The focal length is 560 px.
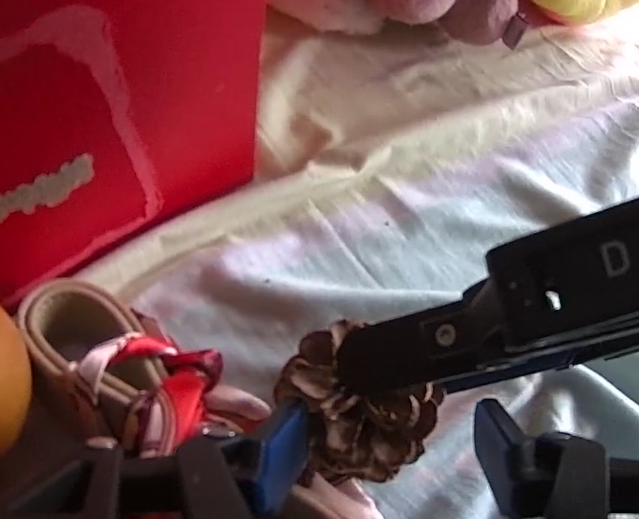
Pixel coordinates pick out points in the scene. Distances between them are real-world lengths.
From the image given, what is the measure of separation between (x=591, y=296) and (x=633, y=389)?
0.494 ft

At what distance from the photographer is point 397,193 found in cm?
24.1

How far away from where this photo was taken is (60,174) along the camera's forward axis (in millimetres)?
157

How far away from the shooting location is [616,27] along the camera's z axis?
13.59 inches

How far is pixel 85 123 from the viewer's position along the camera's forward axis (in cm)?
15.0

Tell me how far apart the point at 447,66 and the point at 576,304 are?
23.4 centimetres

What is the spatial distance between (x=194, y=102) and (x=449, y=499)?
15.8 cm

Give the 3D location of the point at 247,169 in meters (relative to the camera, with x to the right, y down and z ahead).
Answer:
(-0.030, -0.037, 0.228)

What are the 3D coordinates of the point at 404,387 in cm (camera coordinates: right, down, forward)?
(1.9, 3.0, 12.7)

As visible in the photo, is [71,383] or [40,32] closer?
[40,32]

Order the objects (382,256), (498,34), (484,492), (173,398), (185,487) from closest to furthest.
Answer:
(185,487), (173,398), (484,492), (382,256), (498,34)

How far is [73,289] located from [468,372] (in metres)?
0.125

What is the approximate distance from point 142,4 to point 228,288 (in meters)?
0.107

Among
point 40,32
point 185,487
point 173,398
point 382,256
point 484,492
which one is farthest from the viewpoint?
point 382,256

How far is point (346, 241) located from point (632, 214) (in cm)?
15.1

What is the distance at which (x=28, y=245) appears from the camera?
0.553 ft

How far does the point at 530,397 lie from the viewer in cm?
19.5

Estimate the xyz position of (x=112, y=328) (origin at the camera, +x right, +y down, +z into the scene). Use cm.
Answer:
(-6.6, 2.1, 16.9)

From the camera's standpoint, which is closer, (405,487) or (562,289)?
(562,289)

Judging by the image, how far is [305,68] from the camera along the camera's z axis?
10.86 inches

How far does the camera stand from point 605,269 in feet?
0.274

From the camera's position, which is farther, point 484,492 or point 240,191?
point 240,191

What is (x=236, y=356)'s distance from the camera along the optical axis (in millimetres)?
195
